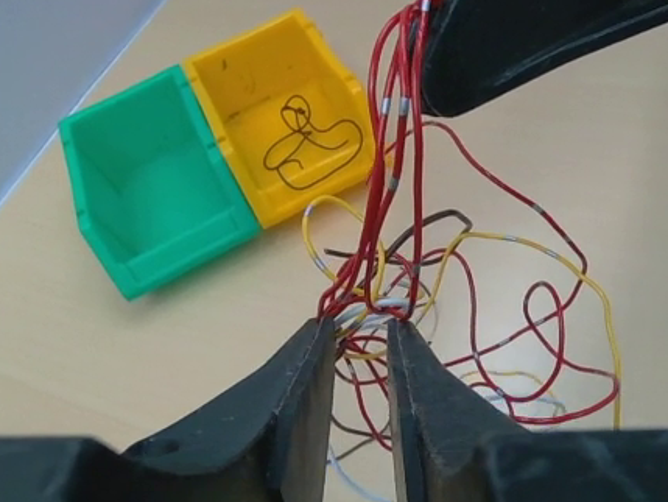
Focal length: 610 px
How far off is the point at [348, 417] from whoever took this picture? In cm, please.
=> 41.6 cm
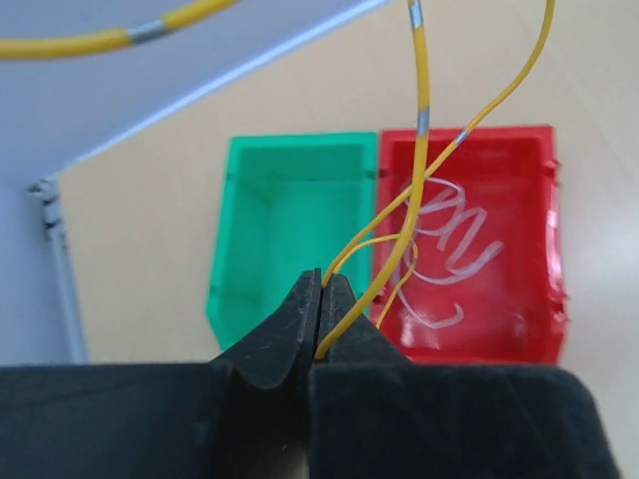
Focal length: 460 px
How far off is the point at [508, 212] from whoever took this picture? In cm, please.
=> 35.7 cm
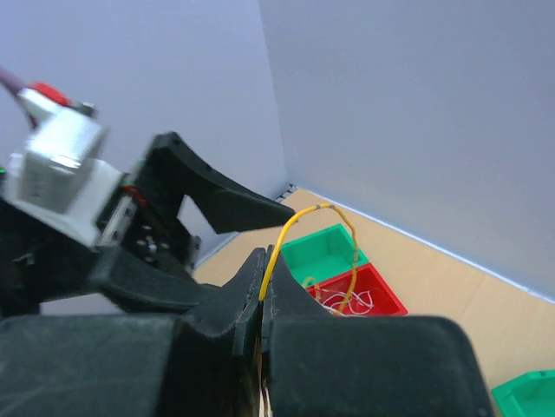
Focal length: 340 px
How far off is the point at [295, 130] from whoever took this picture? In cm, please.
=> 87.7 cm
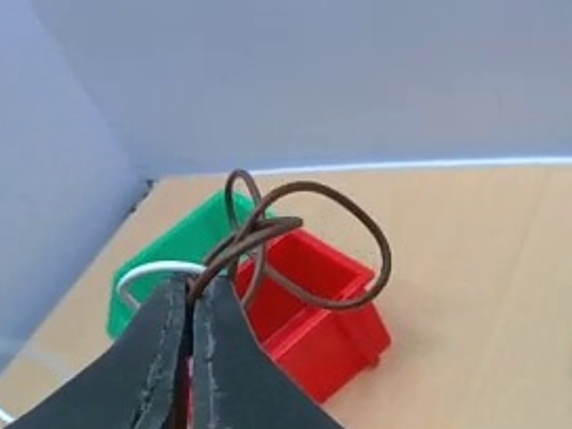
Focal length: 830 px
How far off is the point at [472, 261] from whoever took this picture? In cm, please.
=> 71.7 cm
